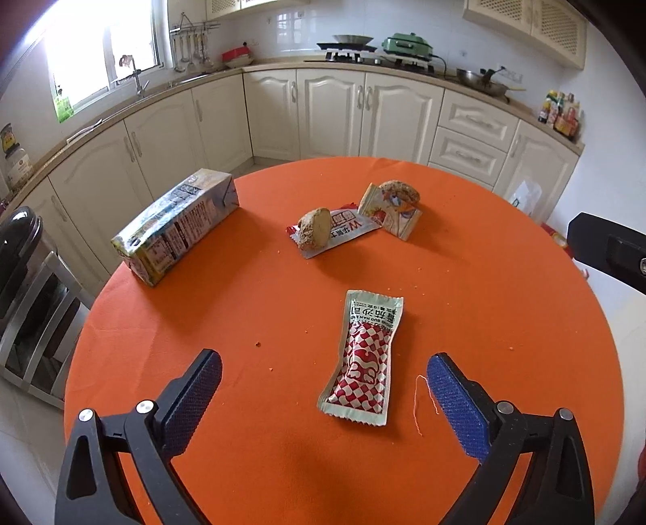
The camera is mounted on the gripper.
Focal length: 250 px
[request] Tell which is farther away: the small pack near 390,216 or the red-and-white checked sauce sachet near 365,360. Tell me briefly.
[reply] The small pack lies farther out.
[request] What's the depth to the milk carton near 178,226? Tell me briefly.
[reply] Roughly 0.191 m from the viewpoint.
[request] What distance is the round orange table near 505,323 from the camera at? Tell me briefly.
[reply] Close to 0.168 m.
